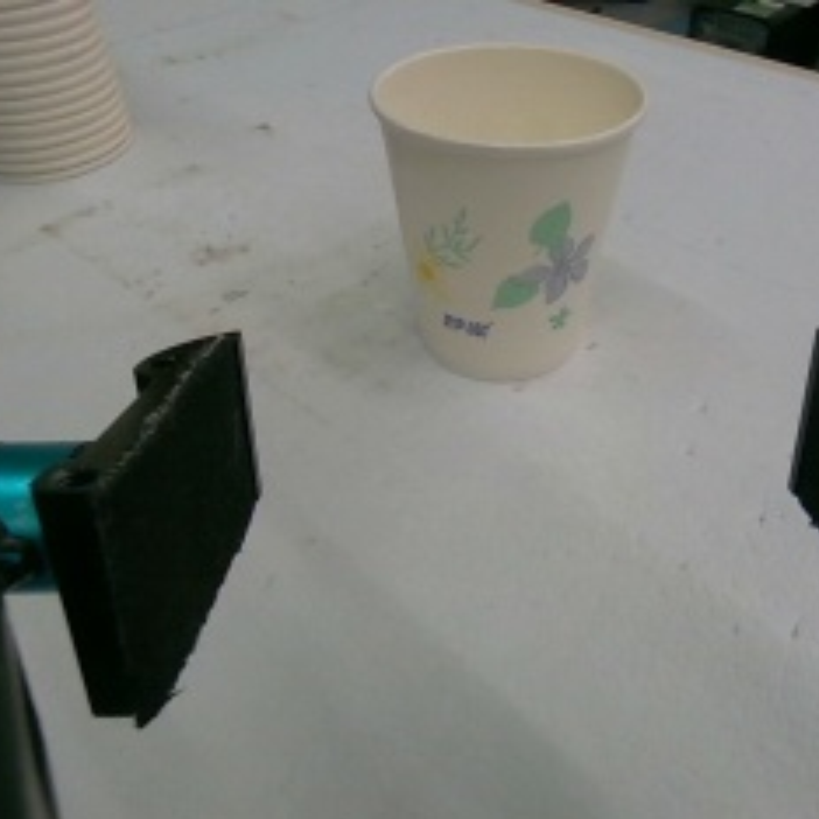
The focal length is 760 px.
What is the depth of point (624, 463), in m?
0.213
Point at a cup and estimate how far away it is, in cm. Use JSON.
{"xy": [509, 117], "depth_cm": 23.2}
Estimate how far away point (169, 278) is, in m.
0.279
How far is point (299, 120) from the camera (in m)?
0.382
